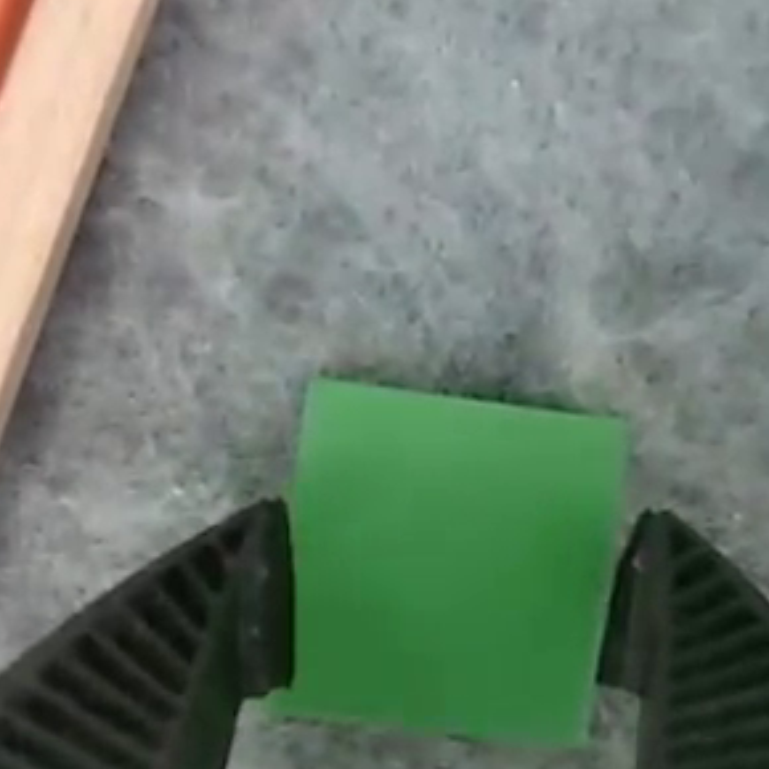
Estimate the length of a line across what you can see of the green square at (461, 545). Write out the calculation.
Physical size ≈ 3.6 cm
Edges: (438, 733), (480, 402)
Size in pixels = sqrt((480 - 438)^2 + (733 - 402)^2) = 334 px
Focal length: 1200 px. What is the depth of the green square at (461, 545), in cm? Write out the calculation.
Depth = focal length * physical size / size in pixels = 1200 * 3.6 / 334 = 12.9 cm
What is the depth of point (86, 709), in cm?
9.7
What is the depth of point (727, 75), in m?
0.142
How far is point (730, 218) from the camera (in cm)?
14.2
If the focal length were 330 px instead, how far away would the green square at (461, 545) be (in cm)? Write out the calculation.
Depth = focal length * physical size / size in pixels = 330 * 3.6 / 334 = 3.6 cm
